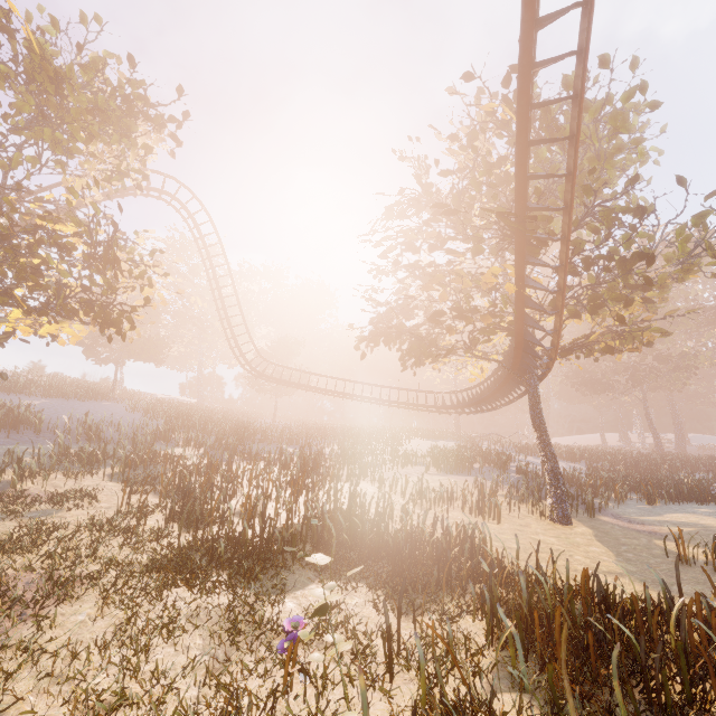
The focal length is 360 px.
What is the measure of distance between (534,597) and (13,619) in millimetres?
10350

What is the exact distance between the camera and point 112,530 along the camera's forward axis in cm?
986

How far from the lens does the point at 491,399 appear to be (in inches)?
1003

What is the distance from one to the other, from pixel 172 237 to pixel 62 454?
44502 mm

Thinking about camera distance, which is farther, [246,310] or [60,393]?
[246,310]

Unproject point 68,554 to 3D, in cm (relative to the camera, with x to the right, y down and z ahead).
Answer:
(-689, 467, 852)

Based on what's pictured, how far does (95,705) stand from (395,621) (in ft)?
16.8

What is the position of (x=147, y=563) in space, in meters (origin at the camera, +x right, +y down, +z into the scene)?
(-4.80, 4.67, 8.15)

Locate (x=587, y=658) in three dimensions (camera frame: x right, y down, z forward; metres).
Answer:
(3.71, 4.85, 5.78)

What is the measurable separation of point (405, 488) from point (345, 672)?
10.6m

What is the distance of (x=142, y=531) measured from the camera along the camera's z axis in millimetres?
9961

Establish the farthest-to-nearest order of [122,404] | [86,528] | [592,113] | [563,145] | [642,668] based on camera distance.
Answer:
[122,404], [563,145], [592,113], [86,528], [642,668]

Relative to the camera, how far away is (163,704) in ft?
15.9

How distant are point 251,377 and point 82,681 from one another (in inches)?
1575

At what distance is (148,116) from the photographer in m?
13.3

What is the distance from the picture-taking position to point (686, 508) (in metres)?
19.3

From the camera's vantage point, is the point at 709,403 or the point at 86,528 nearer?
the point at 86,528

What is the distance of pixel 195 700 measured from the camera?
5168 mm

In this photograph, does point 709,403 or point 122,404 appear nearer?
point 122,404

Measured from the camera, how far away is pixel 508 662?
6.20 metres

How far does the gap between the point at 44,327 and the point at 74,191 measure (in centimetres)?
714

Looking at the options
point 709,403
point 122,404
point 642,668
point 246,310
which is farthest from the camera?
point 709,403

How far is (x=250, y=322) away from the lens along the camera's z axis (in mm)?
54281
